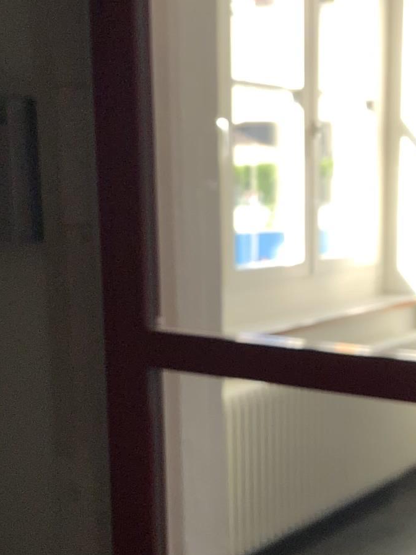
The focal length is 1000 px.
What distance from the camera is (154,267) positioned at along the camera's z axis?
92.3 inches

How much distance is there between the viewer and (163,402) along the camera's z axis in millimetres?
2679

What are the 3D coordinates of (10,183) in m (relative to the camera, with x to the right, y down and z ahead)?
(-0.45, -0.21, 2.34)

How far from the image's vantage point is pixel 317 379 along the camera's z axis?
2.00 metres

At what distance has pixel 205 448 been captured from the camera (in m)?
2.91

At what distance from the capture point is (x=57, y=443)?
95.6 inches

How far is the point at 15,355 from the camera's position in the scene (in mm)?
2527

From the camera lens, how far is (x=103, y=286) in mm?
2350

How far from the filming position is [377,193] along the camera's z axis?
4.88 metres

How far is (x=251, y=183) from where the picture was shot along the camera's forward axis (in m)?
4.08
